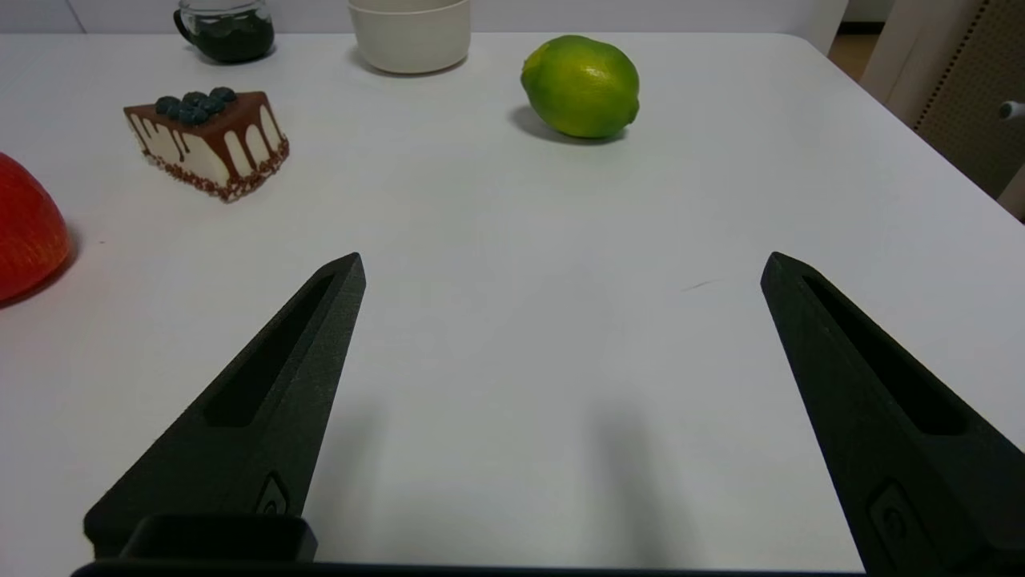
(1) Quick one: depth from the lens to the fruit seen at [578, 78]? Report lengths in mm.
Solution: Its depth is about 347 millimeters.
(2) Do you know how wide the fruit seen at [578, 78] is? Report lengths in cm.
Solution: Approximately 8.1 centimeters.
